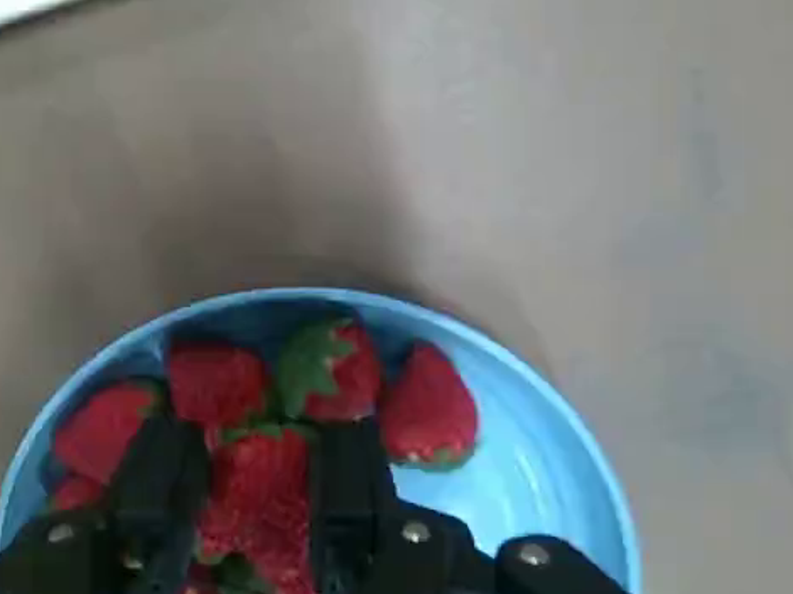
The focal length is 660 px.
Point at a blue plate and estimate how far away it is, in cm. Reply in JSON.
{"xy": [537, 476], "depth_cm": 20.6}
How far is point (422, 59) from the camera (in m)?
0.19
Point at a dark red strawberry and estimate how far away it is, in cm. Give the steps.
Location: (90, 442)
Opposite edges: (71, 470), (139, 378)
Span in the image = sqrt((139 - 71)^2 + (470 - 378)^2) = 114 px
Actual span ≈ 3.3 cm
Distance from the camera = focal length * actual span / span in the image = 660 * 3.3 / 114 = 19.1 cm
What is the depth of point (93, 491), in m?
0.20
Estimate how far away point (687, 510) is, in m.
0.21
